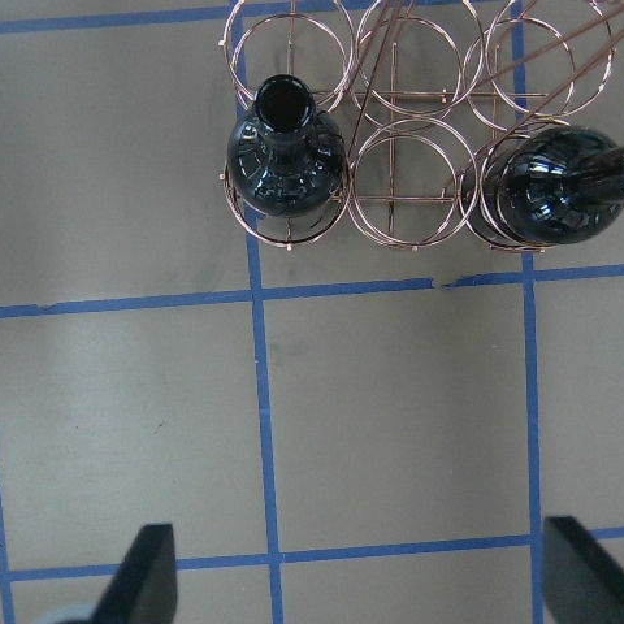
Any idea how wide the round lip located at column 278, row 87 is? Tell me briefly.
Answer:
Roughly 2.6cm.
Which one is deeper in the image, the bottle located at column 285, row 155 or the round lip located at column 278, row 87? Tell me briefly.
Answer:
The bottle, it's more distant.
Let me check the distance from the round lip located at column 278, row 87 to the bottle located at column 285, row 155. Tell me briefly.
Answer:
It comes to 4.9cm.
